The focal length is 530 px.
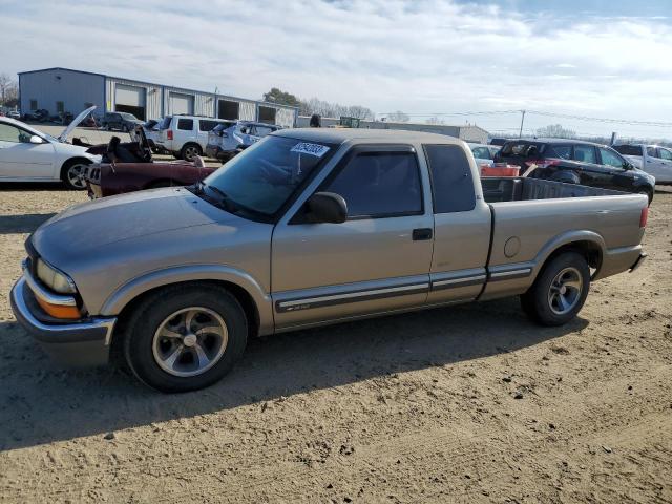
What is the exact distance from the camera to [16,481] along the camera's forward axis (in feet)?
8.91

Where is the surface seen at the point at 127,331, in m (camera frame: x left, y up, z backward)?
(1.30, -0.49, -3.33)

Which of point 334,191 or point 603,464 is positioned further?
point 334,191

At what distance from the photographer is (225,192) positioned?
167 inches

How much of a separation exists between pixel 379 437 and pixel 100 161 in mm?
9470

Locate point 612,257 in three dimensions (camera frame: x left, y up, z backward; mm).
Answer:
(-2777, -58, -5363)

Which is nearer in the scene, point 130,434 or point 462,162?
point 130,434

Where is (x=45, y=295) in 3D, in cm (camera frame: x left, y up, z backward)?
(176, -26, -323)

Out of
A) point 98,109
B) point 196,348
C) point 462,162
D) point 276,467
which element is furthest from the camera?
point 98,109

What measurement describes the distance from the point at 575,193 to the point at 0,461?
5.62 meters

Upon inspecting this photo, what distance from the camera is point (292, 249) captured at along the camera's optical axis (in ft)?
12.2

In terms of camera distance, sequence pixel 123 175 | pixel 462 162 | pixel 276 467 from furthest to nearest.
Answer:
pixel 123 175 > pixel 462 162 > pixel 276 467

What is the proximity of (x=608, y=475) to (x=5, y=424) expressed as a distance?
11.6 feet

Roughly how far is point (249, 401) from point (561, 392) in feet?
7.56

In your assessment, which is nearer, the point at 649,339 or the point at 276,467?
the point at 276,467

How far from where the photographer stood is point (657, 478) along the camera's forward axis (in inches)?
122

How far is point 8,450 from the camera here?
2.93 metres

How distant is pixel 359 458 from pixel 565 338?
2.83m

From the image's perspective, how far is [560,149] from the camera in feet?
43.7

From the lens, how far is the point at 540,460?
3174mm

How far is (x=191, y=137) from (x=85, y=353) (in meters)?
18.8

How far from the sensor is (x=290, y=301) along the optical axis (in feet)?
12.4

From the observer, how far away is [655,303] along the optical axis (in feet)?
20.1
